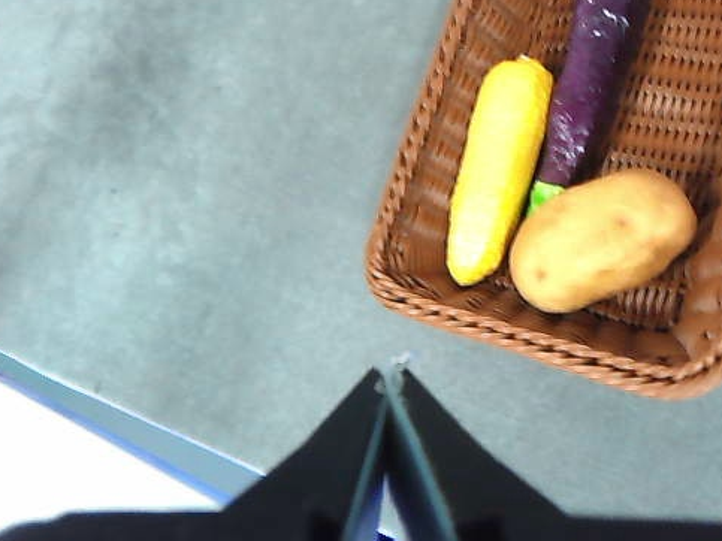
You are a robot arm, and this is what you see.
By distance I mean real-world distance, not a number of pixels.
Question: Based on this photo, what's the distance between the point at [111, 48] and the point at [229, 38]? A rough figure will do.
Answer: 13 cm.

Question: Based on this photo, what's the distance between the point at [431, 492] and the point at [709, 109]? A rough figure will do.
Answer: 35 cm.

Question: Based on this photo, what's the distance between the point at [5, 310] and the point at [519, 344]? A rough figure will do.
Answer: 45 cm.

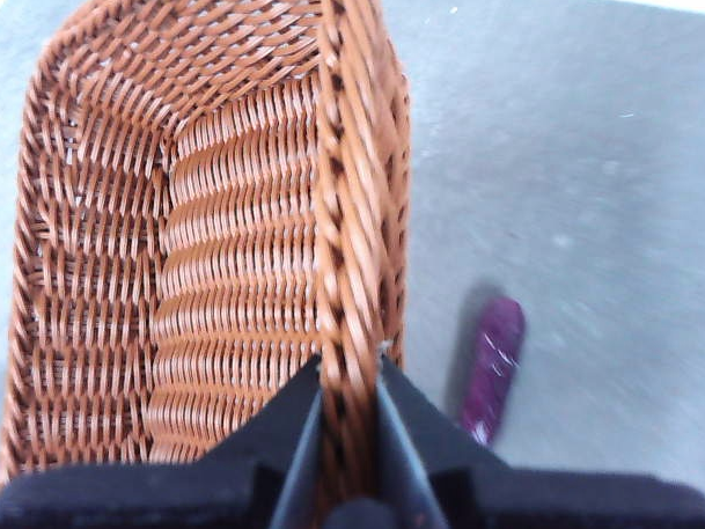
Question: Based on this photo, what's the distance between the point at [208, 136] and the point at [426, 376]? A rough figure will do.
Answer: 27 cm.

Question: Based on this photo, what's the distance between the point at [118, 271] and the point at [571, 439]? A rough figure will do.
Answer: 33 cm.

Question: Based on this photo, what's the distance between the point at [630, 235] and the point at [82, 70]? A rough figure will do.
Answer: 41 cm.

